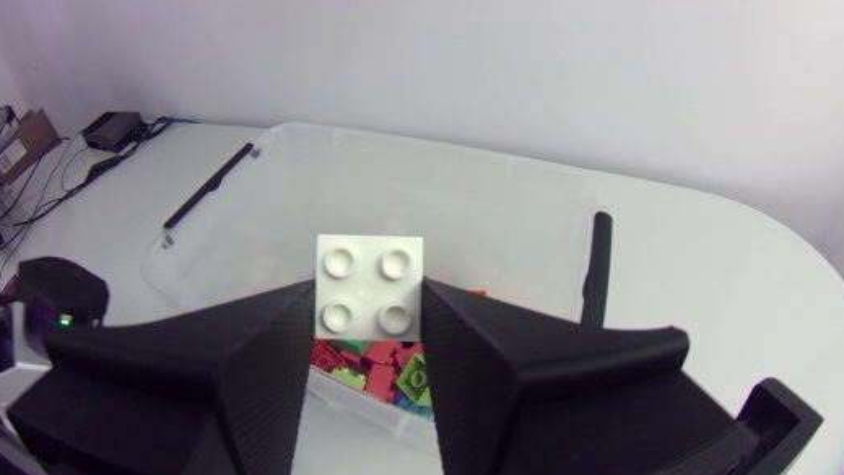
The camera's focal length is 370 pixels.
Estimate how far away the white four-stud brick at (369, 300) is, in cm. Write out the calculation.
Physical span ≈ 3.1 cm
Edges: (369, 236), (369, 340)
Span in pixels = 340 − 236 = 104 px
Depth = focal length × physical span / span in pixels = 370 × 3.1 / 104 = 11.0 cm
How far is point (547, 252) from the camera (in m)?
0.258
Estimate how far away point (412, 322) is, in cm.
10.1
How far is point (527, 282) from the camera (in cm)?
28.5
